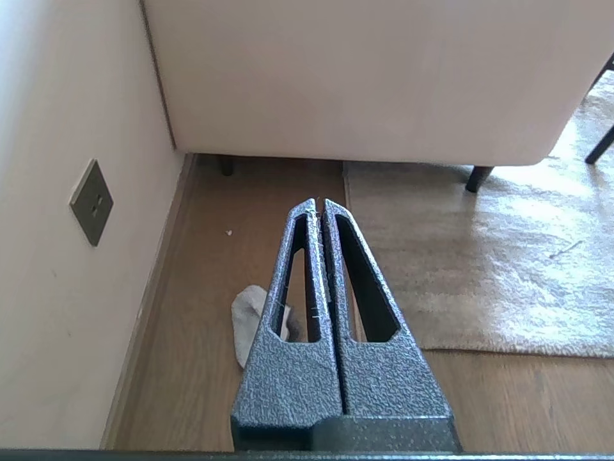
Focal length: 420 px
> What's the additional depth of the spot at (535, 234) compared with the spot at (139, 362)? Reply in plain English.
319 millimeters.
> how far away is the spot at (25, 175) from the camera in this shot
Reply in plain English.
Roughly 395 millimeters from the viewpoint.
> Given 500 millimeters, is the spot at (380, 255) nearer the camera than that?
No
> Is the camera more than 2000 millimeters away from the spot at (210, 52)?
No
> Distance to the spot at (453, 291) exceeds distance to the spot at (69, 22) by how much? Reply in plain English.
Something like 449 millimeters.
